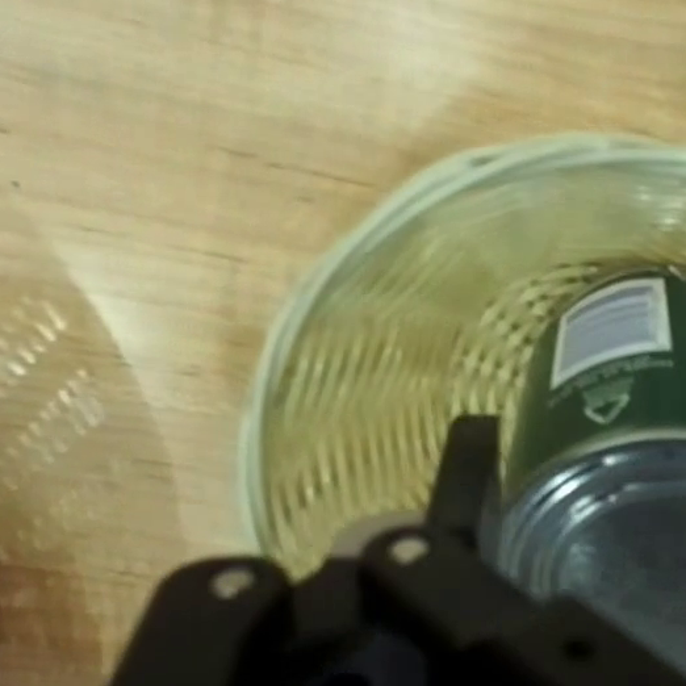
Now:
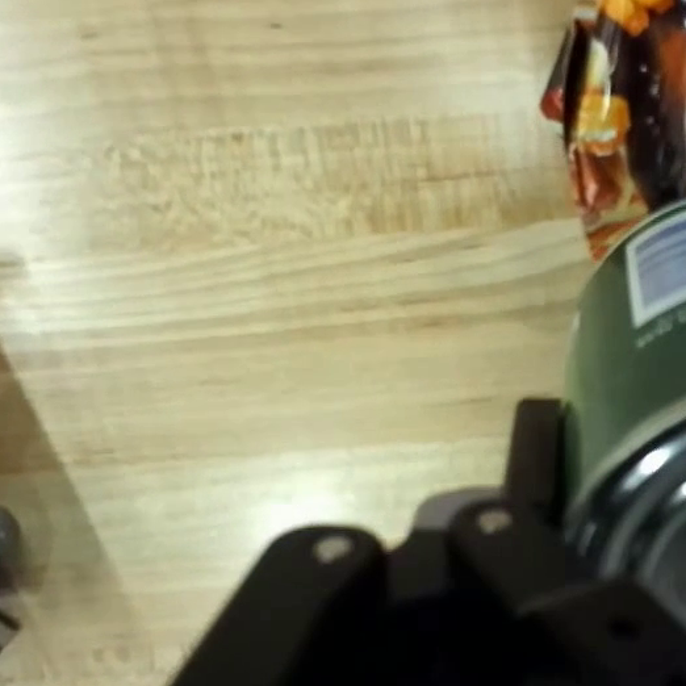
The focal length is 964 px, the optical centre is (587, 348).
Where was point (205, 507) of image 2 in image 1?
out of view
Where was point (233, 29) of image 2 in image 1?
out of view
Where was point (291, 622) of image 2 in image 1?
on the gripper
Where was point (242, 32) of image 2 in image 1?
out of view
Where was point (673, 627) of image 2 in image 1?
on the gripper
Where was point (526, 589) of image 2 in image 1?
on the gripper
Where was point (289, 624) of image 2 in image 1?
on the gripper
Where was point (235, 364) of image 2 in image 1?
out of view
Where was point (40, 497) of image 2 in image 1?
out of view
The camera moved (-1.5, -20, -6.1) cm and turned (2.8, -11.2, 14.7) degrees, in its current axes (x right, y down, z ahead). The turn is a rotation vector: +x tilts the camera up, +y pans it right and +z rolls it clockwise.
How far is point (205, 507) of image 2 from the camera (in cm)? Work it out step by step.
Same point in image 1: out of view, so can't triangulate
Depth by eye: about 24.2 cm
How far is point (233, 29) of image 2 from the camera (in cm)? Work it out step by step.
Same point in image 1: out of view, so can't triangulate
Depth by eye: about 20.4 cm
